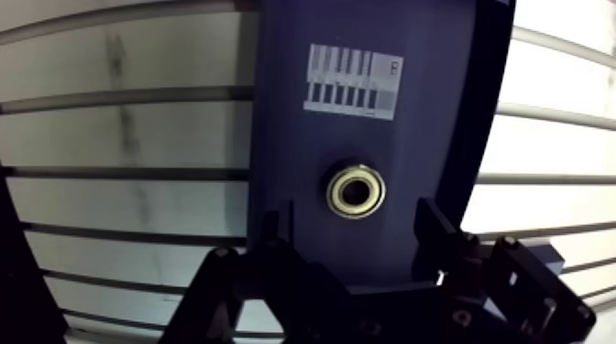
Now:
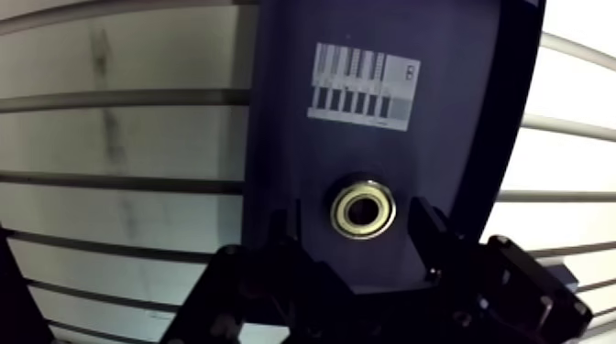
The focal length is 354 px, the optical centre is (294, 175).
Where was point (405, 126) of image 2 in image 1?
[391, 116]
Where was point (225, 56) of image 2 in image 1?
[230, 57]
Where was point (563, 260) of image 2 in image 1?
[550, 240]
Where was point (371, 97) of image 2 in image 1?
[360, 90]
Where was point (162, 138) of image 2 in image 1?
[174, 131]
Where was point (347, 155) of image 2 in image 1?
[340, 142]
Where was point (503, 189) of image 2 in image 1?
[482, 173]
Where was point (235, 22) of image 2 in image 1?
[237, 27]
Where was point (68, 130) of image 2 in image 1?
[85, 126]
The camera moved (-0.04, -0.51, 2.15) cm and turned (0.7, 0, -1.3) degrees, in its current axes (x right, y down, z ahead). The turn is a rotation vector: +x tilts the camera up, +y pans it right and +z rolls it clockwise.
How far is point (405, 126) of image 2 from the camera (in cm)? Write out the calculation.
Same point in image 1: (391, 116)
Lens distortion: small
Without the rotation = (391, 116) rotated by (-0.7, 0, 1.3) degrees = (392, 123)
Parallax in x = 392 - 405 = -13 px
Pixels from centre = 392 - 294 = 98 px
Depth = (focal length * move right - pixels from centre * move ahead) / parallax = (354 * (-0.04) - 98 * 2.15) / (-13) = (-14.16 - 210.7) / (-13) = -224.86 / (-13) = 17.3 cm
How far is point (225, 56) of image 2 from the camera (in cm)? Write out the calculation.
Same point in image 1: (230, 57)
Lens distortion: too large to triangulate
Depth ≈ 15.8 cm
